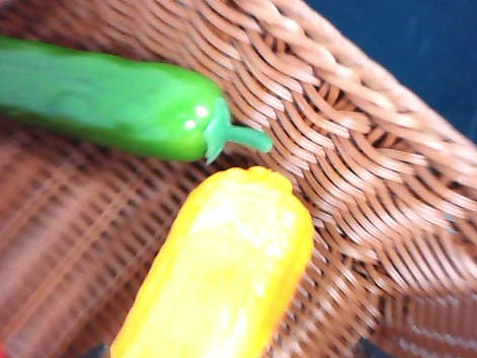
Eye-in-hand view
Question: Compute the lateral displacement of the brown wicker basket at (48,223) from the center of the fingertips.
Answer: left 7.5cm

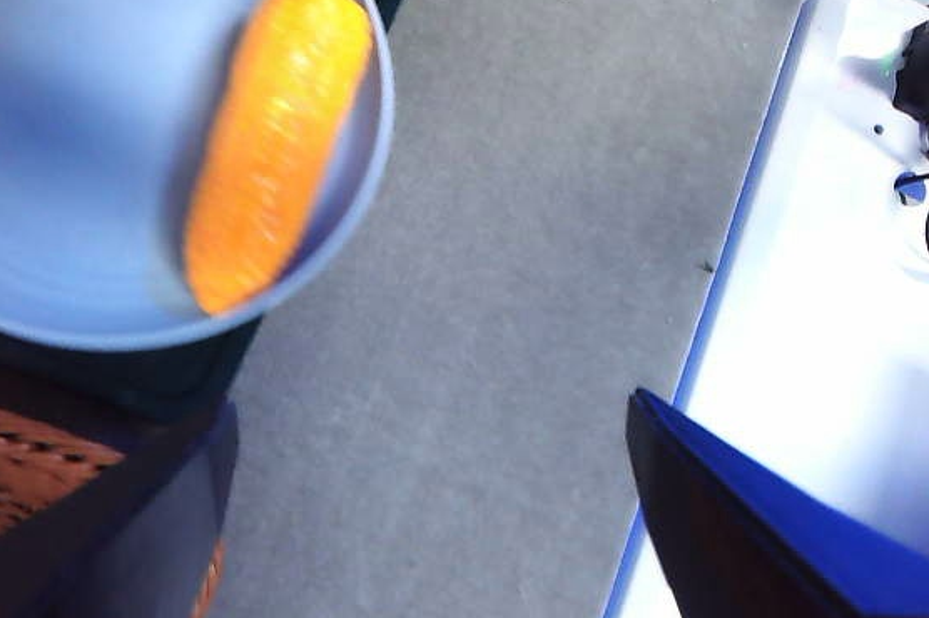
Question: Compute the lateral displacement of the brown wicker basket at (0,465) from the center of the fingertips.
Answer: left 16.8cm

